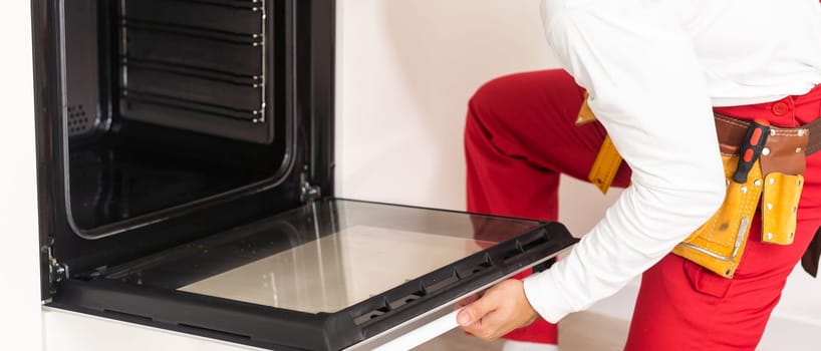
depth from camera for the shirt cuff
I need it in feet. 8.2
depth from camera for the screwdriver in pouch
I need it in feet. 8.2
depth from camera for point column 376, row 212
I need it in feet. 9.7
